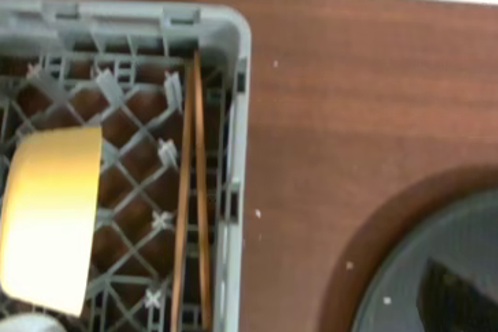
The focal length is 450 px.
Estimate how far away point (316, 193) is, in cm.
41.8
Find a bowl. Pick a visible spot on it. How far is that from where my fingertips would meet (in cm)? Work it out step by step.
Where the fingertips would meet: pixel (202, 284), depth ≈ 9.5 cm
Bowl: pixel (49, 216), depth ≈ 24.0 cm
Ahead = object depth - fingertip depth = 24.0 - 9.5 = 14.5 cm
Right of the fingertips ≈ -8.4 cm
Down from the fingertips ≈ 1.4 cm
Straight-line distance = sqrt(ahead^2 + right^2 + down^2) = sqrt(14.5^2 + (-8.4)^2 + 1.4^2) = 16.8 cm
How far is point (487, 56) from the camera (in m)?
0.449
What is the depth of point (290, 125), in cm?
43.1
